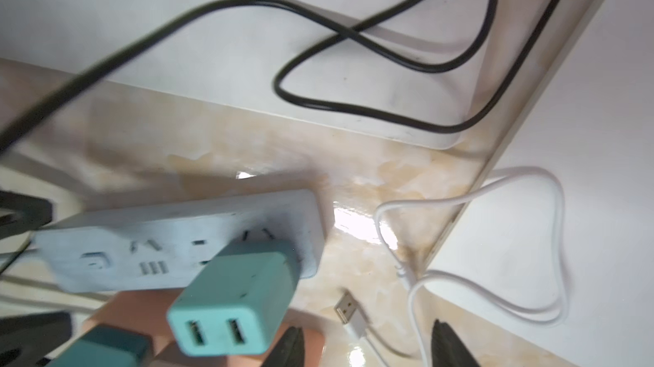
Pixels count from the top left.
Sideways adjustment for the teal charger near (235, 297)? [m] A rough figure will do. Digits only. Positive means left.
0.06
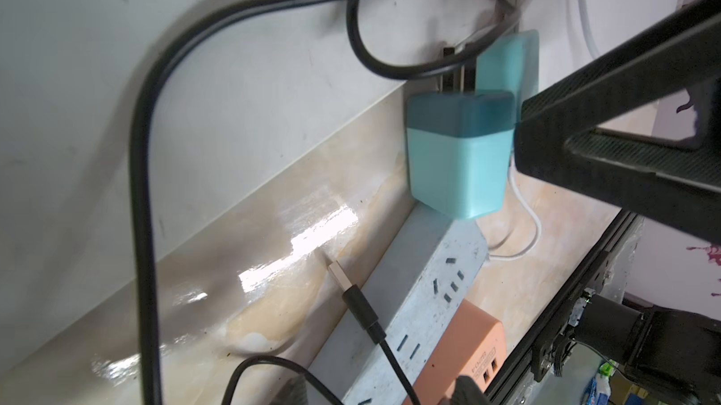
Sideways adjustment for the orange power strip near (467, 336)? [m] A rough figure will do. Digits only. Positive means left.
-0.06
